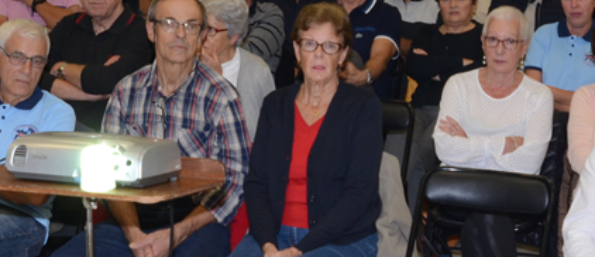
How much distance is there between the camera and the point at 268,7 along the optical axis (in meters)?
5.20

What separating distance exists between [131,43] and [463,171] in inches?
59.9

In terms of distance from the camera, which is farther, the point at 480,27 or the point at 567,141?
the point at 480,27

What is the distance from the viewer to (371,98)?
3.52 m

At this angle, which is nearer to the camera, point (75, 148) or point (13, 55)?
point (75, 148)

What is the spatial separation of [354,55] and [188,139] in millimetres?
1438

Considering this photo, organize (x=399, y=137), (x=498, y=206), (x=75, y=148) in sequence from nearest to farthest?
(x=75, y=148), (x=498, y=206), (x=399, y=137)

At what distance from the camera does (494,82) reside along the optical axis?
13.4 ft

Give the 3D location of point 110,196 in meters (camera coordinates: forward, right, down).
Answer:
(2.27, -0.36, 0.13)

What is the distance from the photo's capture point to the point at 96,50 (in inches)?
176

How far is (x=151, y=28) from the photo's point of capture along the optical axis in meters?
3.70

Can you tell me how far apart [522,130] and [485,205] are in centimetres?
61

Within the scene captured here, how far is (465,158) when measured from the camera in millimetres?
4046

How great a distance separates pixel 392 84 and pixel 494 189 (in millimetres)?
1987

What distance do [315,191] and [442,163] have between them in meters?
0.84

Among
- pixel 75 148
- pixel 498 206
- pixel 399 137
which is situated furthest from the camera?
pixel 399 137

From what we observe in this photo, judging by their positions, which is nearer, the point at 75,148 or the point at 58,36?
the point at 75,148

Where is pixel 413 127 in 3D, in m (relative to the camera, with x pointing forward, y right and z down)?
(4.32, 0.44, 0.00)

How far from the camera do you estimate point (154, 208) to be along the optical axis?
3681 mm

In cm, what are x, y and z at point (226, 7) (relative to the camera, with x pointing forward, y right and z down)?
(430, -26, -45)

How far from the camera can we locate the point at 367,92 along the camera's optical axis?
355cm

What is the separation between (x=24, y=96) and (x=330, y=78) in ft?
3.33

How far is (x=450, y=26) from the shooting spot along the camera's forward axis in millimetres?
5041
